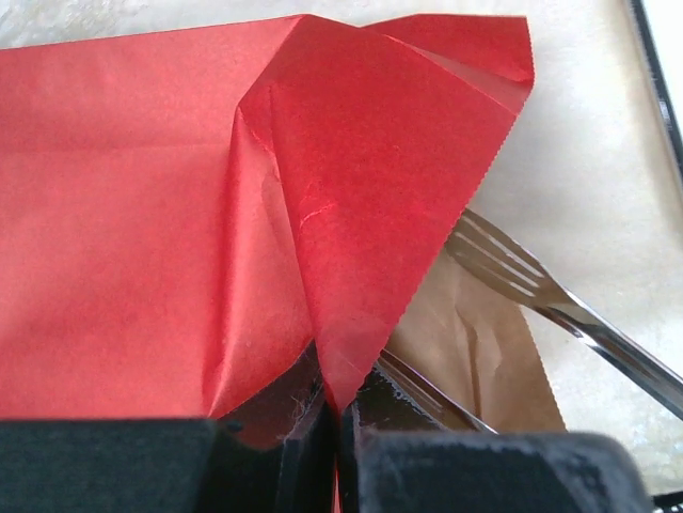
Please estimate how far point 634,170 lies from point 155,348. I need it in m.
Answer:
Roughly 0.299 meters
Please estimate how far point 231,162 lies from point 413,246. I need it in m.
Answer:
Roughly 0.172 meters
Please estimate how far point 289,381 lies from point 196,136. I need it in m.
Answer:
Roughly 0.210 meters
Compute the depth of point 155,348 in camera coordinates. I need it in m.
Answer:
Roughly 0.266 meters
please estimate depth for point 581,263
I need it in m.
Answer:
Roughly 0.273 meters
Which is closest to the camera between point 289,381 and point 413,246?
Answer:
Point 289,381
